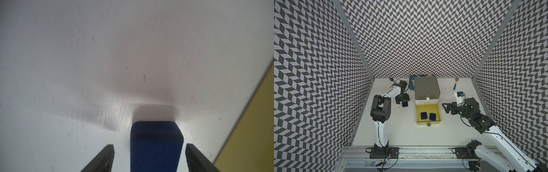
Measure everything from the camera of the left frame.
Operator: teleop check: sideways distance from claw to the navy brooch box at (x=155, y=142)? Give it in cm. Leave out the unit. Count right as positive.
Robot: 0.9
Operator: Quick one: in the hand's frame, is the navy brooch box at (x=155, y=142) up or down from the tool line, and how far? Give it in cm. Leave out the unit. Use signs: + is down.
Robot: -1.2
